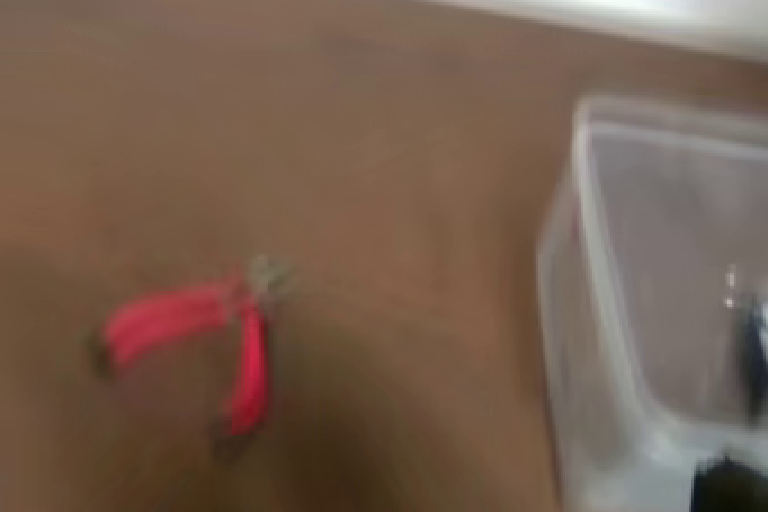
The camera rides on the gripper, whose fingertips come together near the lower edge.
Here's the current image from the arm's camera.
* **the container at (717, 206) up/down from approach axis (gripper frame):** Down 9 cm.
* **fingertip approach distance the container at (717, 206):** 30 cm.
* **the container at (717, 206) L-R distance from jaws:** Right 20 cm.
